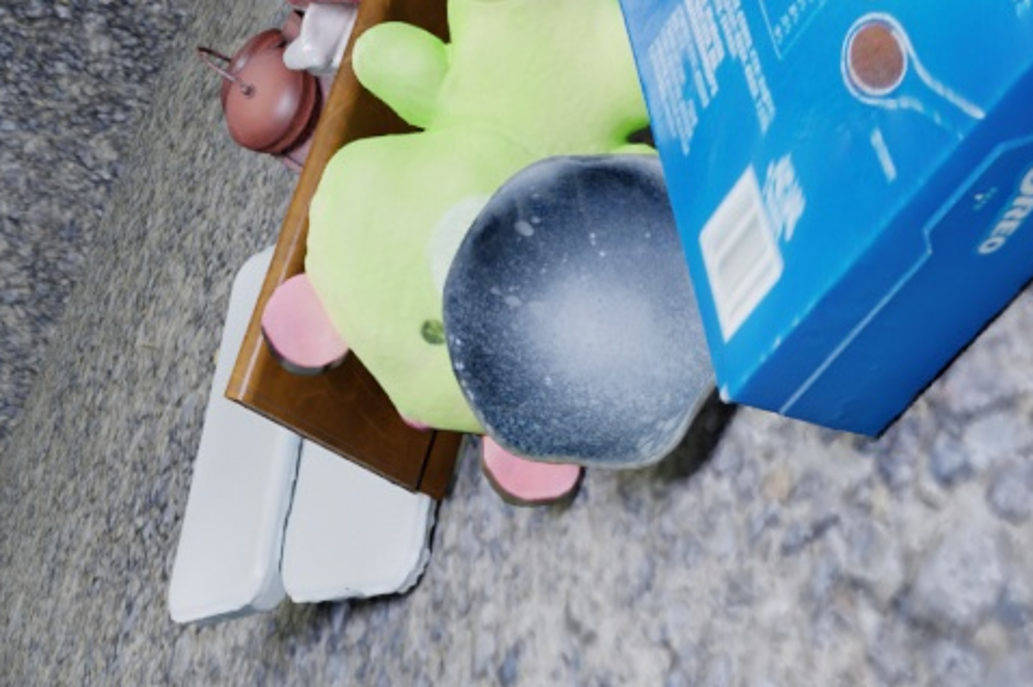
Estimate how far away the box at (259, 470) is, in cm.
97.8
